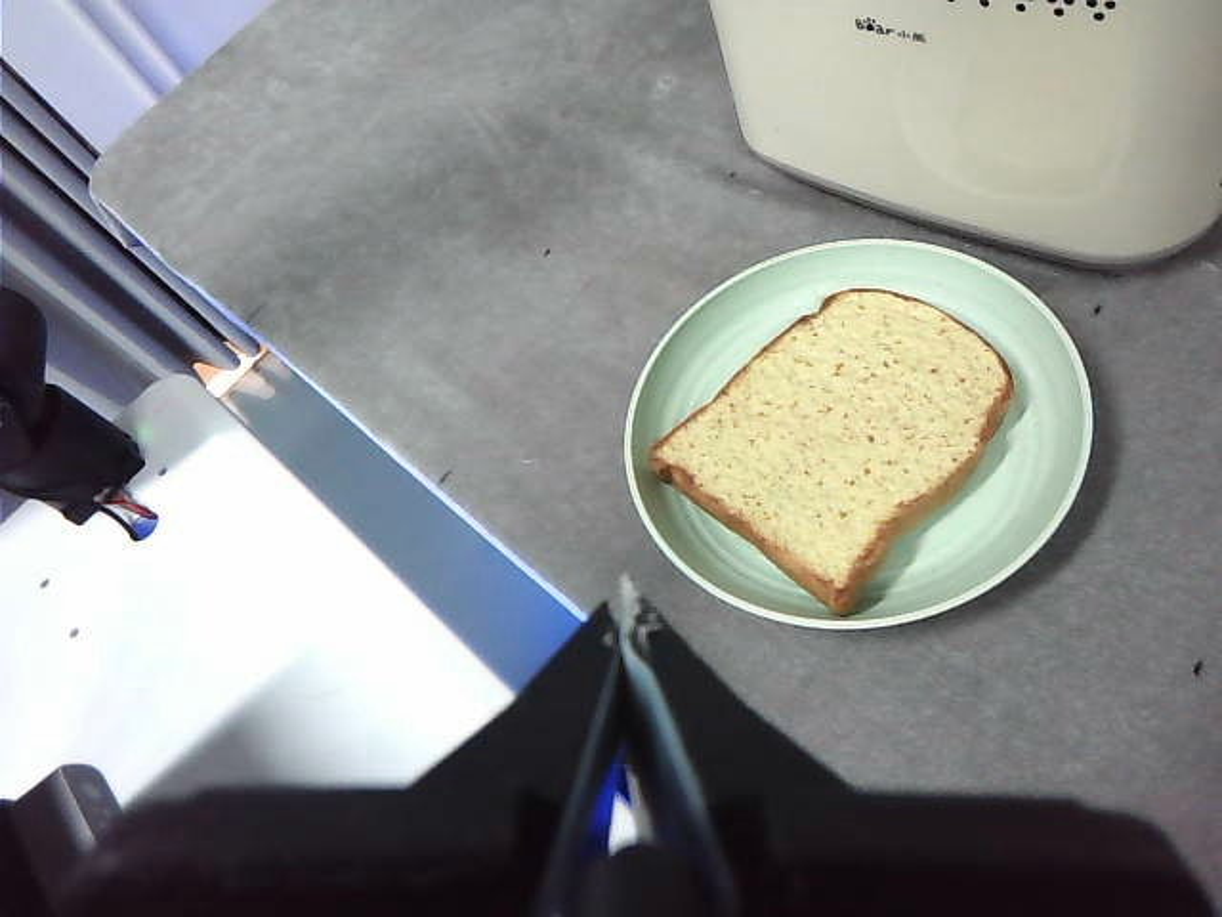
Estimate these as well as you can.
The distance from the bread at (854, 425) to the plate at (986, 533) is 6.9 cm.
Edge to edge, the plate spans 19.2 cm.
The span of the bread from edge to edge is 13.9 cm.
